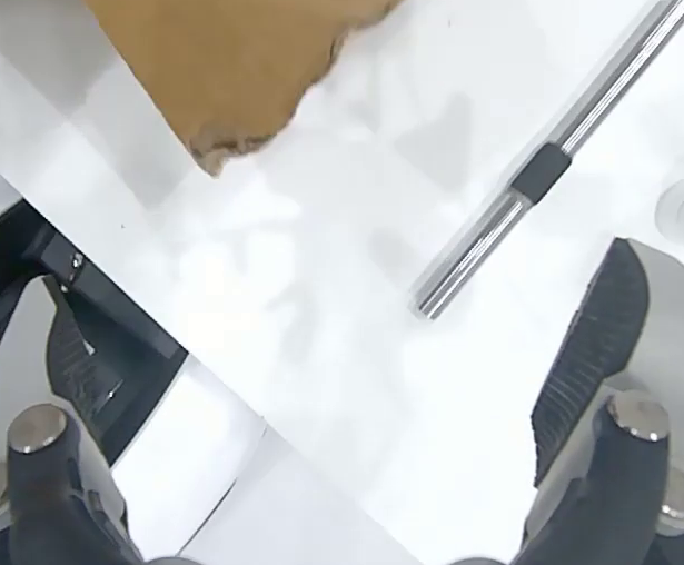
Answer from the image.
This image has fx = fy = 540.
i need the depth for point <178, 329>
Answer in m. 0.358 metres.
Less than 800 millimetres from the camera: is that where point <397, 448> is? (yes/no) Yes.
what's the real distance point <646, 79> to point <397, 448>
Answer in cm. 27.8 centimetres.
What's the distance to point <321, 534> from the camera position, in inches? 39.0 inches.
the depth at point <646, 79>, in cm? 29.6 centimetres.
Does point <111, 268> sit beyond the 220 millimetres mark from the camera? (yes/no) Yes.
